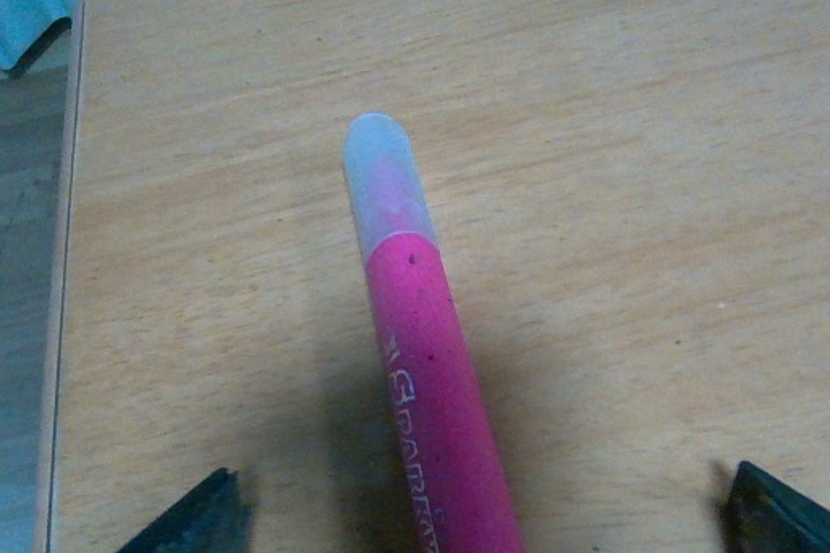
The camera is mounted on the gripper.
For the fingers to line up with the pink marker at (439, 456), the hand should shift 0.5 centimeters to the left.
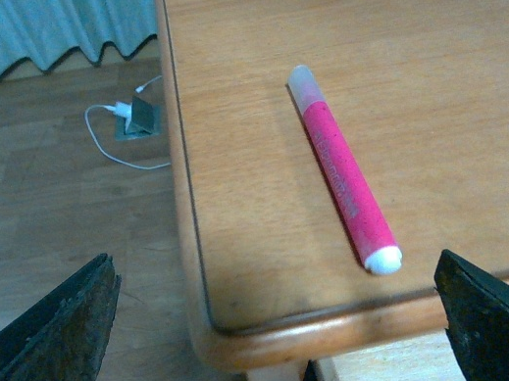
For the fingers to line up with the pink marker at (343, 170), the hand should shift 4.3 centimeters to the right.
